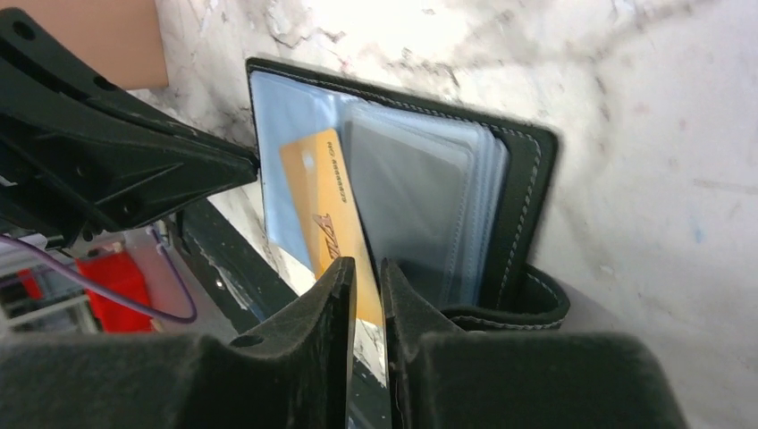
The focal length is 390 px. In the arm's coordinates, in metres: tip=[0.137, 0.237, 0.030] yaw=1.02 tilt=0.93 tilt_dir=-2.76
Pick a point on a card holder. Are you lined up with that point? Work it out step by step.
Card holder: at (522, 303)
Where the gripper would land if lowered straight down: (399, 251)
Offset right in the image: about 0.055 m
Offset up in the image: about 0.002 m
Image right, in the arm's axes = (cos(yaw), sin(yaw)) = (cos(1.02), sin(1.02)) = (0.523, 0.852)
Image up, in the arm's axes = (-sin(yaw), cos(yaw)) = (-0.852, 0.523)
Move = offset right * image right + offset up * image up = 0.055 * (0.523, 0.852) + 0.002 * (-0.852, 0.523) = (0.027, 0.048) m
New position = tip + move = (0.137, 0.237) + (0.027, 0.048) = (0.164, 0.285) m
Distance to move = sqrt(0.027^2 + 0.048^2) = 0.055 m
Lined up (within 0.02 m)? 0.055 >= 0.02, so no
